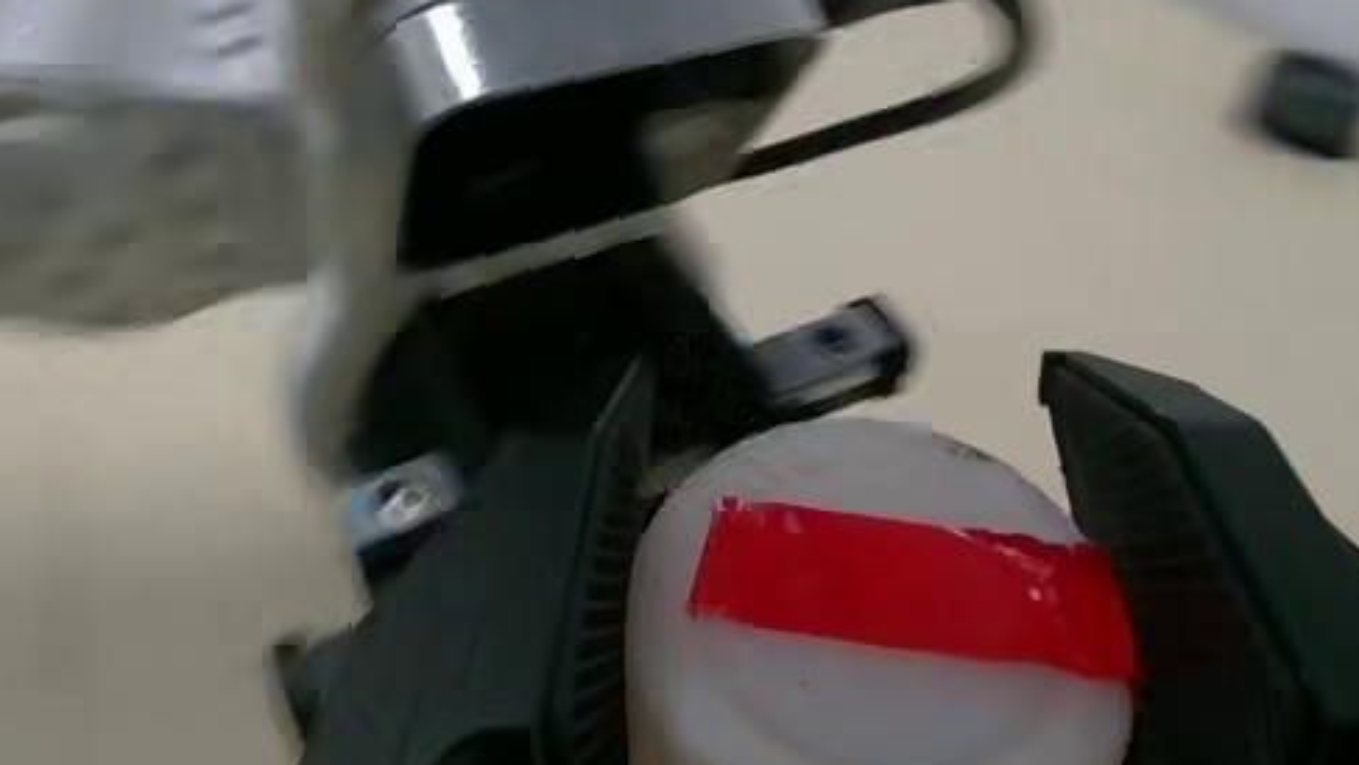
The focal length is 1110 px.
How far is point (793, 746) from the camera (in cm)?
7.6
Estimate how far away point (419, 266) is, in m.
0.126
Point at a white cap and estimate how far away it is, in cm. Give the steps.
Position in the image: (877, 663)
Opposite edges: (629, 688), (1134, 688)
Apparent size = 1134 - 629 = 505 px
True size: about 3.6 cm
Distance from the camera = focal length * true size / apparent size = 1110 * 3.6 / 505 = 7.9 cm
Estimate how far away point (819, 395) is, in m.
0.158
